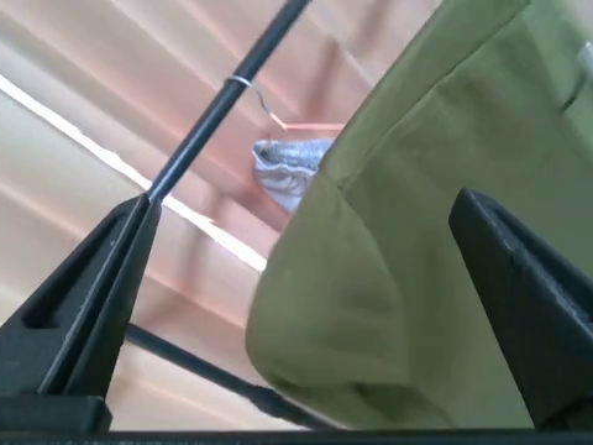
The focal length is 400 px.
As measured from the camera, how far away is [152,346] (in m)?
0.58

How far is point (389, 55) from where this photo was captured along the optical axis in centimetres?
72.1

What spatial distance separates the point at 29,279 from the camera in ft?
1.58

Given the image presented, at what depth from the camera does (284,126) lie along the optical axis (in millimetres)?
641

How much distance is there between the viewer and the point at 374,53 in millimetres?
702

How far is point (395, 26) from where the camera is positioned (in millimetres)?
714

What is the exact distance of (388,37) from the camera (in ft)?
2.33
